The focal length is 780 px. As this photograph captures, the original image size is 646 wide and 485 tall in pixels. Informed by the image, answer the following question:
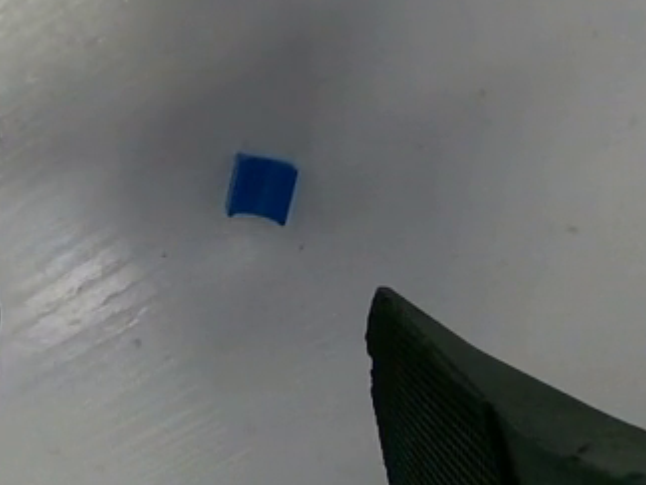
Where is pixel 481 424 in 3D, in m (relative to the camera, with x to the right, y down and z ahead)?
(0.017, 0.020, 0.091)

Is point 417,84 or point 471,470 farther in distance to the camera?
point 417,84

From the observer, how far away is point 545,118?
22.4 centimetres

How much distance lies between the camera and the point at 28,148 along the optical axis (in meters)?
0.195

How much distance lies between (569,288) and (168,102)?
0.427ft

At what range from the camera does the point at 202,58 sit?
19.8cm

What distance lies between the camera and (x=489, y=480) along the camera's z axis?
0.088 metres

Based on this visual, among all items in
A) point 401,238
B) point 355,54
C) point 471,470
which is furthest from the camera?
point 401,238

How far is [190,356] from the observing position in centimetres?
22.4

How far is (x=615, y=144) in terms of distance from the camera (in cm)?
23.1

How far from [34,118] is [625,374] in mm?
193

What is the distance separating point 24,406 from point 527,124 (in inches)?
6.41

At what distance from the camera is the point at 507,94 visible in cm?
21.9

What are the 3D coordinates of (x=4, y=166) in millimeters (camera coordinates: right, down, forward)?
(-83, -20, 195)

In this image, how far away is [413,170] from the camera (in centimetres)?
22.0

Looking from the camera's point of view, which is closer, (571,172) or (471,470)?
(471,470)

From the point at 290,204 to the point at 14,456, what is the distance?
0.110 metres
